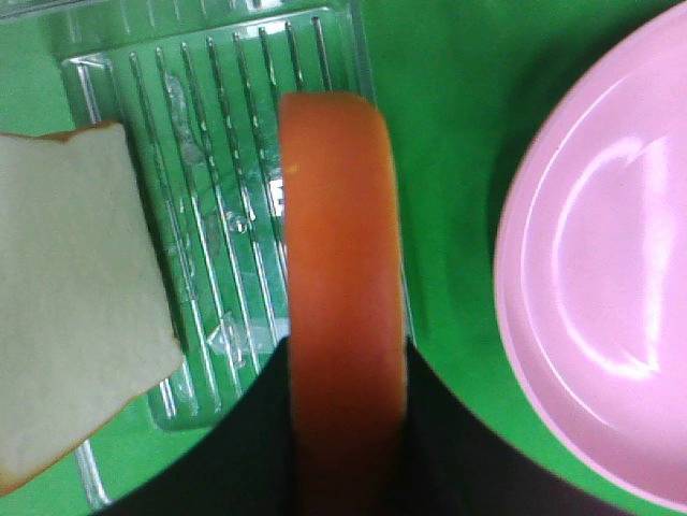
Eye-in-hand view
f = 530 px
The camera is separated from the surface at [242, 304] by 23.8 centimetres.
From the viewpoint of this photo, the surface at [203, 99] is 22.3 centimetres away.
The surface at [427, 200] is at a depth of 22.5 centimetres.
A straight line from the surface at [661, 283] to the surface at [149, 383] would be 21.2 centimetres long.
